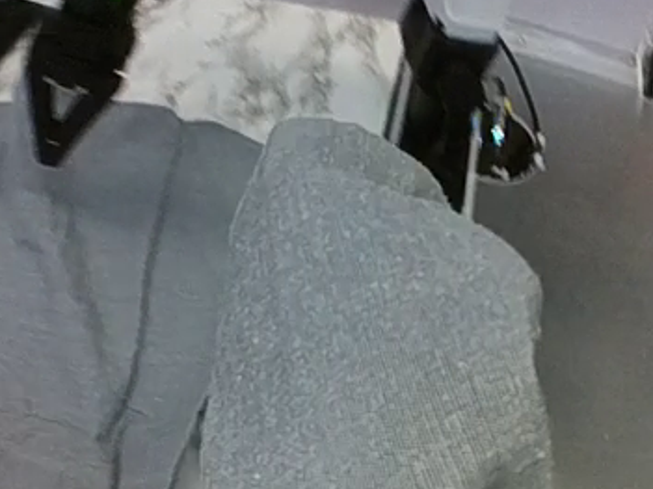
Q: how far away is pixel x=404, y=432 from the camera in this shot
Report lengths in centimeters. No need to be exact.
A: 9 centimeters
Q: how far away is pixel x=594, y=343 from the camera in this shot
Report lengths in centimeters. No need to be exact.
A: 50 centimeters
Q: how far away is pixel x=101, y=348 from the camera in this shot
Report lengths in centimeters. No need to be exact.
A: 47 centimeters
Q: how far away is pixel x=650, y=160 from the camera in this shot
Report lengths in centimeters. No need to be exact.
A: 61 centimeters
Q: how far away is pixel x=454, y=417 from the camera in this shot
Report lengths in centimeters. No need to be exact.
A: 9 centimeters
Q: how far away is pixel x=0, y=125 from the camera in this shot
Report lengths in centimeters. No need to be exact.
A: 58 centimeters
